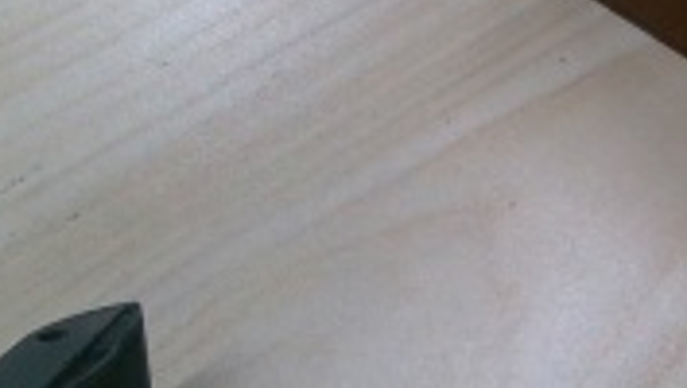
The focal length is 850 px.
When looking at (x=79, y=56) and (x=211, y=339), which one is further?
(x=79, y=56)

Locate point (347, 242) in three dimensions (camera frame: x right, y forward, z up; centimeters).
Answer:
(0.1, 12.3, -0.7)

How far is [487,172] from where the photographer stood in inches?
5.06

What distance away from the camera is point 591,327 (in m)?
0.113

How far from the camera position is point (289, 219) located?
126 millimetres

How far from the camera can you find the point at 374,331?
115 mm

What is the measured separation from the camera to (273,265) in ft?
0.400

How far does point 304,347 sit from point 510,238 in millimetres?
34

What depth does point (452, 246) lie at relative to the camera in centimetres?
12.2

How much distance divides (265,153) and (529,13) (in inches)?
2.04

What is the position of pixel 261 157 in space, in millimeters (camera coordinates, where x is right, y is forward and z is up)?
(-12, 133, 5)

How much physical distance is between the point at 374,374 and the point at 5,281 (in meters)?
0.054

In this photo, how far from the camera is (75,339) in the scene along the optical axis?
0.082 meters

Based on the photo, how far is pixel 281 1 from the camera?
15.1 cm

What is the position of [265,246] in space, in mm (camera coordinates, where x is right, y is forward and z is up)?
(-11, 124, -8)

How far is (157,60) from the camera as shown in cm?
14.5

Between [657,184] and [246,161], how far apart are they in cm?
6.3

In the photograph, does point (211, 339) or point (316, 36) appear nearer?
point (211, 339)

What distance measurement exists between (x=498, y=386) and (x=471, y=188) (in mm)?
32
